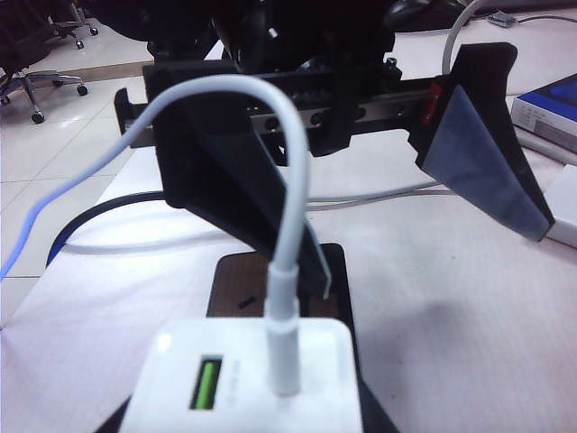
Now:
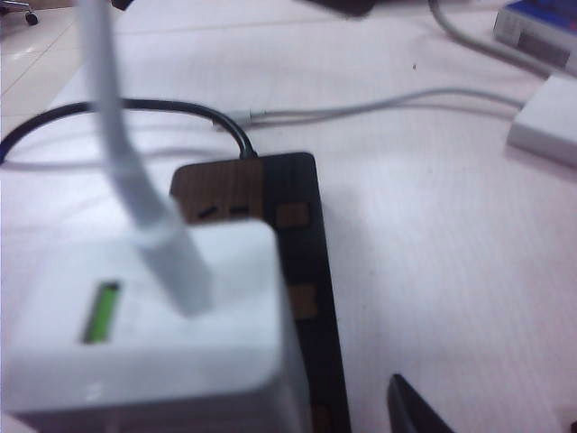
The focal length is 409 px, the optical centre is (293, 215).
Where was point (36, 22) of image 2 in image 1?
[86, 93]
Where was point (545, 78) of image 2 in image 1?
[562, 165]
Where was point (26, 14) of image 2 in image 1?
[78, 86]
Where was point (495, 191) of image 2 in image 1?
[517, 279]
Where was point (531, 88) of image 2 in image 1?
[549, 174]
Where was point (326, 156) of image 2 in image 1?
[353, 241]
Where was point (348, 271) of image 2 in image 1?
[377, 358]
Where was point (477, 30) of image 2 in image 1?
hidden
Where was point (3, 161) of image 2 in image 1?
[63, 244]
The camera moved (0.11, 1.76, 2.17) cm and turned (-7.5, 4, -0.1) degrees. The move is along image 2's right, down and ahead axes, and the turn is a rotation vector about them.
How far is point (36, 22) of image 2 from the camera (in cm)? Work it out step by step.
Match in image 1: (86, 93)
Lens distortion: small
Corrected for the turn = (86, 93) rotated by (7.5, -4, 0.1) degrees = (37, 25)
Shift in y = 25 - 22 = 3 px, too small to triangulate
Depth by eye ~ 264.2 cm
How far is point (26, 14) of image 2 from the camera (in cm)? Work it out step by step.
Match in image 1: (78, 86)
Lens distortion: small
Corrected for the turn = (78, 86) rotated by (7.5, -4, 0.1) degrees = (27, 17)
Shift in y = 17 - 14 = 3 px, too small to triangulate
Depth by eye ~ 266.9 cm
